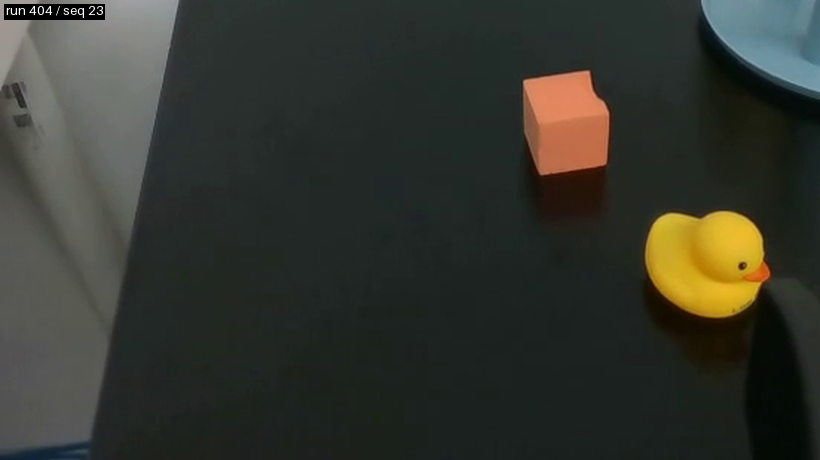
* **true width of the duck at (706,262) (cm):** 5
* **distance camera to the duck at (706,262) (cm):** 39
